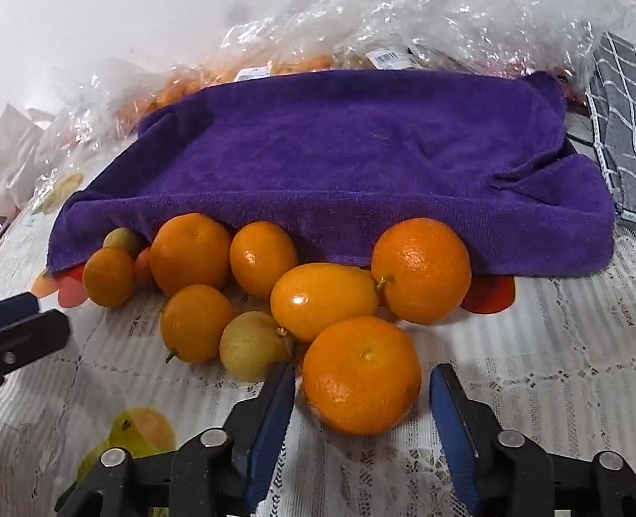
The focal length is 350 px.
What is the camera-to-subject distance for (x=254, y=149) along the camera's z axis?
0.882 ft

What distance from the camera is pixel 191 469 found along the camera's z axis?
62 millimetres

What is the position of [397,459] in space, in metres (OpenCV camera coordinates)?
(0.025, 0.068, 0.103)

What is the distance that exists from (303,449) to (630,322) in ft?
0.514

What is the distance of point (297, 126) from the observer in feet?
0.941

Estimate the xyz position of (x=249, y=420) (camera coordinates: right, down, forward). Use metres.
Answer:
(-0.018, 0.041, 0.082)

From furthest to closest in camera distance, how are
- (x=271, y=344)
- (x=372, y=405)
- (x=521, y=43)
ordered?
1. (x=521, y=43)
2. (x=271, y=344)
3. (x=372, y=405)

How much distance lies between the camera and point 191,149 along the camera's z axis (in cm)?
29.7

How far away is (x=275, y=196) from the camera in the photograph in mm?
156

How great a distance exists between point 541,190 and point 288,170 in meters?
0.162

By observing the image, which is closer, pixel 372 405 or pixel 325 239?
pixel 372 405

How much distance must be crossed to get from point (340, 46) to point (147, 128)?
0.230m

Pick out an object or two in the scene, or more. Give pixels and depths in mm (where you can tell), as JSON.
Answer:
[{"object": "purple terry towel", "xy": [356, 152], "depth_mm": 238}, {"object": "round orange fruits", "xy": [265, 294], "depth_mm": 150}, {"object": "white lace-covered table", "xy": [554, 379]}]

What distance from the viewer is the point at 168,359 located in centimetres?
14.5

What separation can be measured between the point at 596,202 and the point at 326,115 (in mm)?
231

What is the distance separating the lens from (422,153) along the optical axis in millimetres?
217

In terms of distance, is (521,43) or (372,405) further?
(521,43)

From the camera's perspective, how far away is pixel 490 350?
0.409 ft
